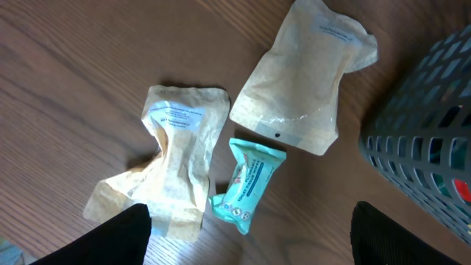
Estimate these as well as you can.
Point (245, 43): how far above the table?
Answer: Approximately 0.0 inches.
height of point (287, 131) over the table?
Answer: Approximately 0.8 inches.
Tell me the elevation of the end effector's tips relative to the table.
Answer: Approximately 10.5 inches.
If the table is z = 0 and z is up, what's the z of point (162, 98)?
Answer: Approximately 2.1 inches.
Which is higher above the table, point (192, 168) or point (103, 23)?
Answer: Point (192, 168).
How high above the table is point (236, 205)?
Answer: Approximately 1.7 inches.
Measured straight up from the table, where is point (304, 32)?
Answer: Approximately 1.3 inches.
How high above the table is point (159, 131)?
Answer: Approximately 2.3 inches.
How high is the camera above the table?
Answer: Approximately 14.2 inches.
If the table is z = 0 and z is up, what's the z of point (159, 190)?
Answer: Approximately 1.6 inches.
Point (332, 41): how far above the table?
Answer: Approximately 2.0 inches.
